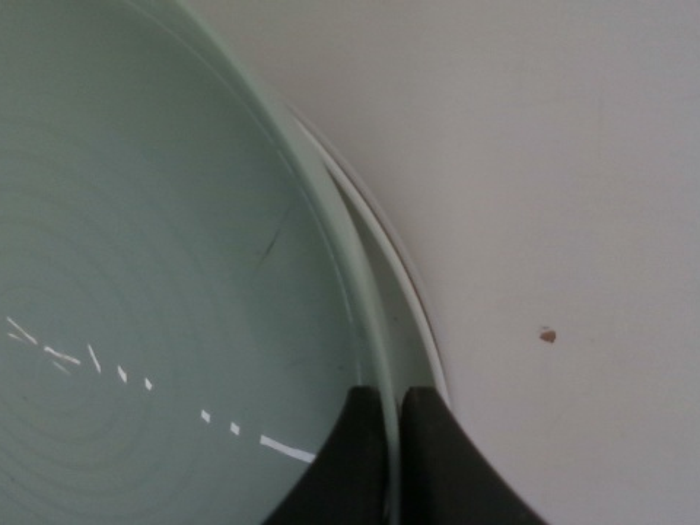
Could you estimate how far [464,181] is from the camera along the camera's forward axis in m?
0.14

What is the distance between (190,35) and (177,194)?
0.154 feet

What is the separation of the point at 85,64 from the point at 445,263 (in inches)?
3.38

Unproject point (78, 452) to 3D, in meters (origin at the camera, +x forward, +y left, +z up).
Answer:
(0.156, 0.063, -0.044)

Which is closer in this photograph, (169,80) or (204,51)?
(169,80)

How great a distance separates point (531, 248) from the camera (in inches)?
5.63

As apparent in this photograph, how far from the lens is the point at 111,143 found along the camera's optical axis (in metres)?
0.13

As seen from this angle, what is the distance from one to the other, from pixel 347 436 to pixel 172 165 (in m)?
0.07

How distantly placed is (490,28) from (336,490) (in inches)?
3.90

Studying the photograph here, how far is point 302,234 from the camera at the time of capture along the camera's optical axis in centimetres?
13.2

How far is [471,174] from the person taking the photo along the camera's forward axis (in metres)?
0.14

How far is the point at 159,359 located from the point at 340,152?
6.1 centimetres

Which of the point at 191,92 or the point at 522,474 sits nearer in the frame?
the point at 191,92

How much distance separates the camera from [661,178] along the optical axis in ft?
0.43

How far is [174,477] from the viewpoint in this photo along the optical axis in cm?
14.9

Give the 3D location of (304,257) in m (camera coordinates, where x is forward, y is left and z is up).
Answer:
(0.132, 0.009, 0.001)

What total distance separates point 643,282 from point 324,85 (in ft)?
0.27

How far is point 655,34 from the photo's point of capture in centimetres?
12.6

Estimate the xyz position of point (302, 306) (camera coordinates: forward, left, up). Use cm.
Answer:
(13.2, 0.9, -0.9)

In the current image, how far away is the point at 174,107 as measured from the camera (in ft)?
0.43
